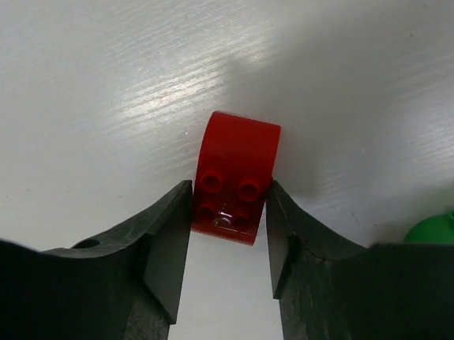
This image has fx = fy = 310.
- How much length does the red plastic brick seen at (x=239, y=146) have?
A: 5.4 cm
B: 8.1 cm
- A: 5.4 cm
- I need the width of the red plastic brick seen at (x=239, y=146).
A: 3.0 cm
B: 9.8 cm
C: 1.7 cm
D: 5.5 cm
- A: 3.0 cm
- Range to the red plastic brick seen at (x=239, y=146)?
A: 22.0 cm
B: 7.3 cm
C: 12.7 cm
D: 38.2 cm
- C: 12.7 cm
